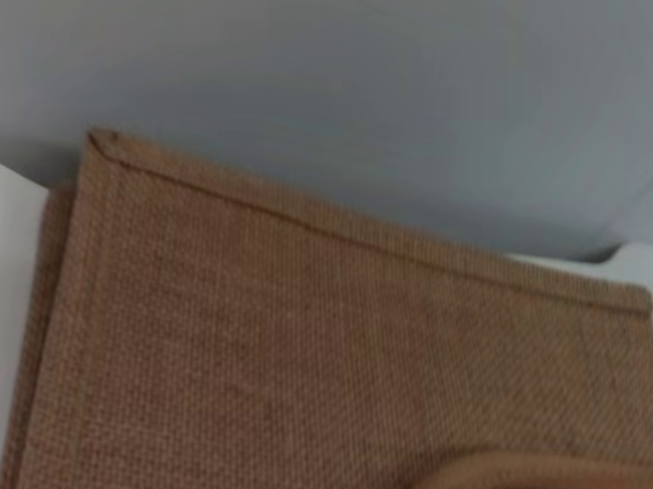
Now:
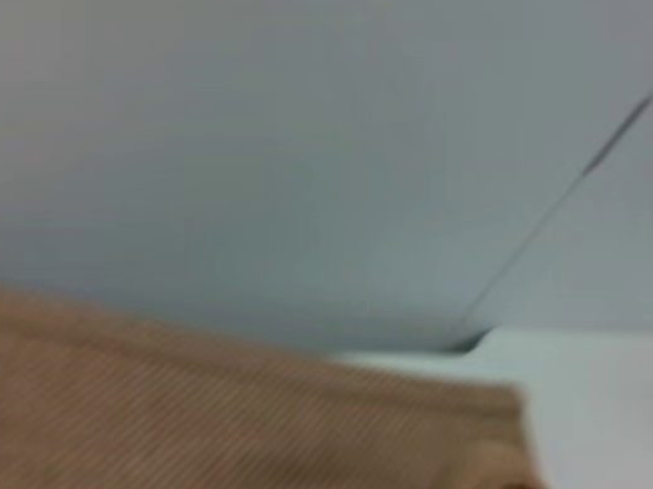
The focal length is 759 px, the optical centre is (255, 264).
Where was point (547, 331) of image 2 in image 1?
out of view
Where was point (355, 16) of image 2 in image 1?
out of view
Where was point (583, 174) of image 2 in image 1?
out of view
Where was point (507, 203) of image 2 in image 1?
out of view
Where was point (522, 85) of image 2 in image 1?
out of view
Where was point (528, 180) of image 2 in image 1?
out of view
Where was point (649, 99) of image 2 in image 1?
out of view
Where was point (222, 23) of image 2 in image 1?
out of view
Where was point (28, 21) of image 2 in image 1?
out of view
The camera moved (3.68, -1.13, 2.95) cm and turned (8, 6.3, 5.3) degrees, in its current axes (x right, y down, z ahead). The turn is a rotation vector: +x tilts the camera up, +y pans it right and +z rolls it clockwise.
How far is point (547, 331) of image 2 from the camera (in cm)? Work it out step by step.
Same point in image 1: out of view, so can't triangulate
Depth by eye ≈ 56.6 cm
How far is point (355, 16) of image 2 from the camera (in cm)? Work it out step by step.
Same point in image 1: out of view, so can't triangulate
Depth by eye ≈ 32.5 cm
